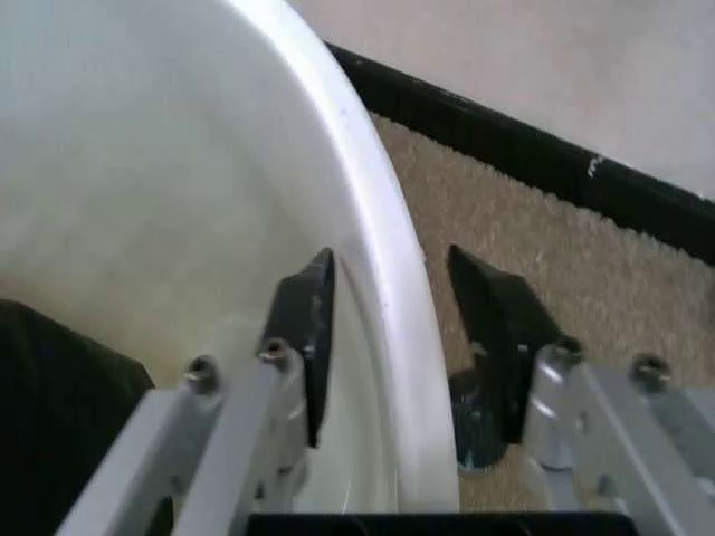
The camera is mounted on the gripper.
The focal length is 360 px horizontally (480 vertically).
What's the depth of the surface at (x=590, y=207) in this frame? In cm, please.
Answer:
33.7 cm
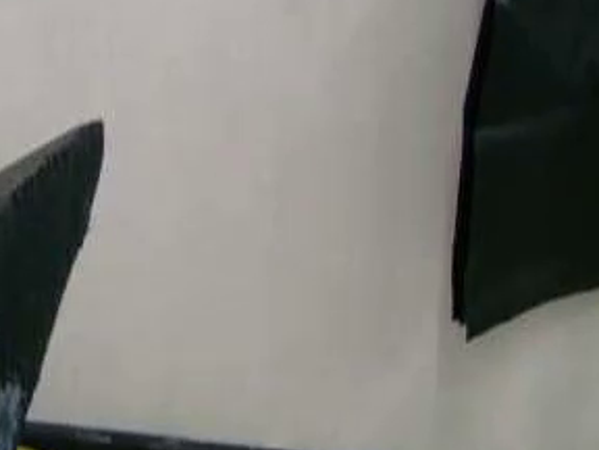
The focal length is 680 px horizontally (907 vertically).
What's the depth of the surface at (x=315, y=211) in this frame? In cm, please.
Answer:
50.8 cm
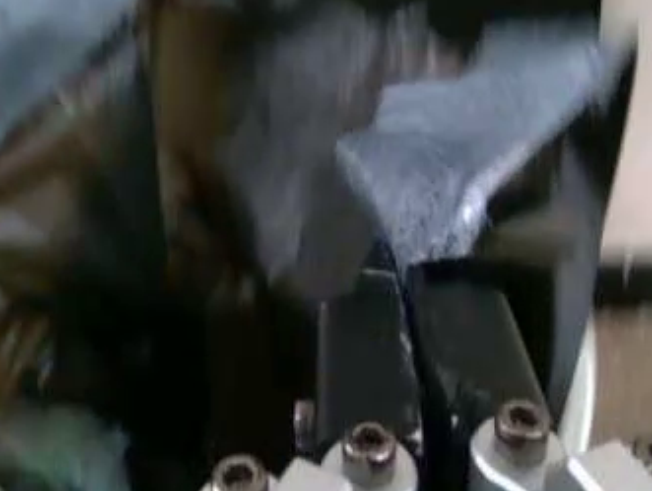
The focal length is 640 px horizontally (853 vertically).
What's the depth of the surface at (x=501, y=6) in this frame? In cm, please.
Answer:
45.5 cm
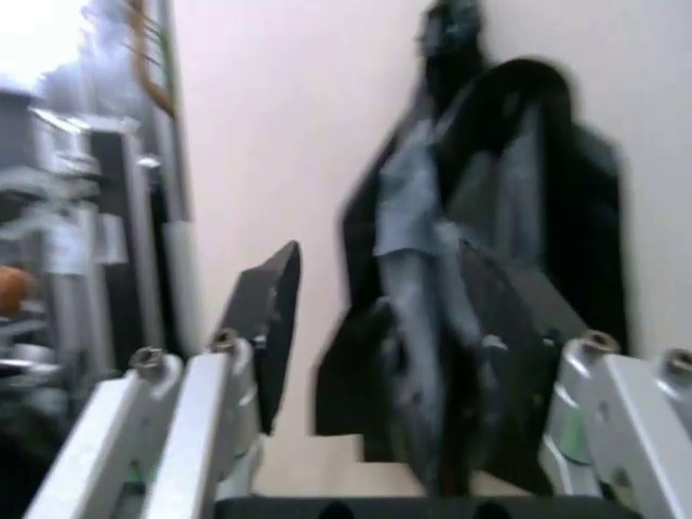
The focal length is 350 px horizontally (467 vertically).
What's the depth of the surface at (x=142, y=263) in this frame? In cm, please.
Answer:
108.4 cm
